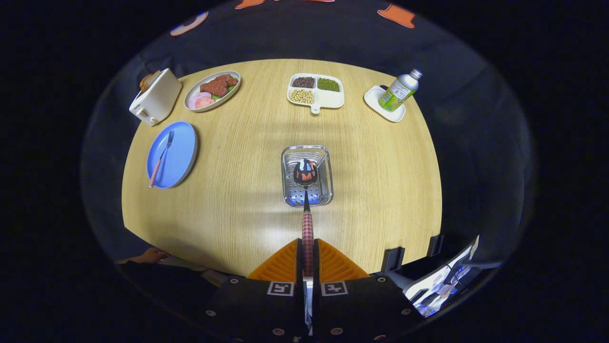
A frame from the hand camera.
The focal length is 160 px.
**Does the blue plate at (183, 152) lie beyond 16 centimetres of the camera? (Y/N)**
Y

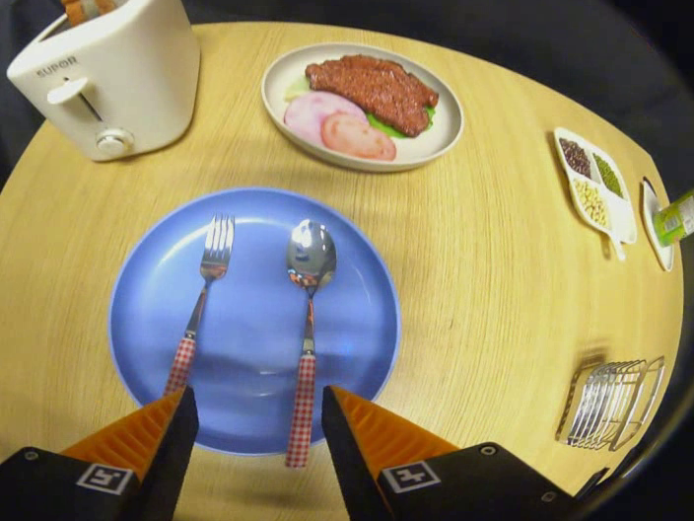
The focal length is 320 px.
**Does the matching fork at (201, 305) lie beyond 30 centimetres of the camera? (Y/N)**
N

